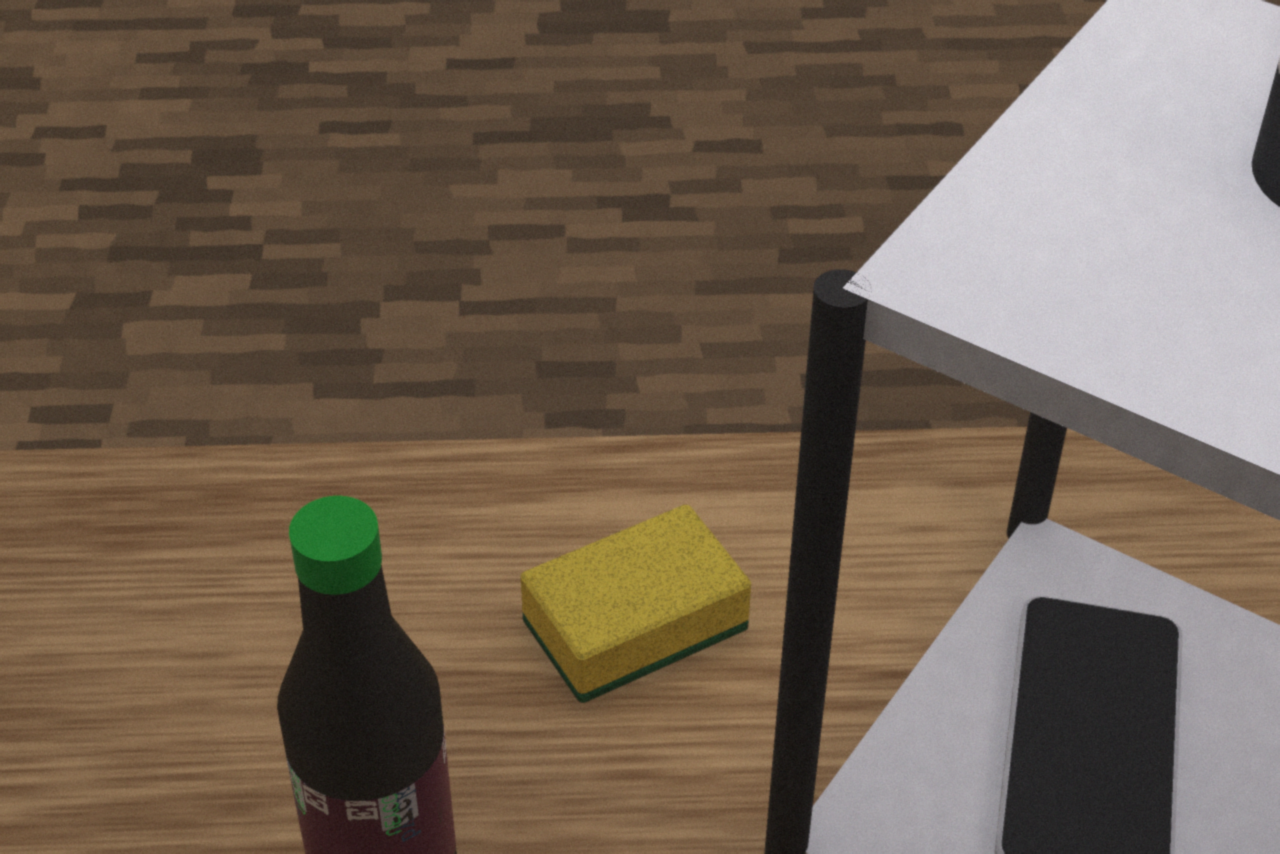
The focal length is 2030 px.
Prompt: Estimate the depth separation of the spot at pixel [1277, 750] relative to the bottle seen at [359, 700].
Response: Approx. 0.166 meters

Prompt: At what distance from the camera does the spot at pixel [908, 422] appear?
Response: Approx. 2.371 meters

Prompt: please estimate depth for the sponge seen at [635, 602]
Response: Approx. 0.920 meters

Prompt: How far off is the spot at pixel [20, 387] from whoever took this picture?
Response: Approx. 2.404 meters

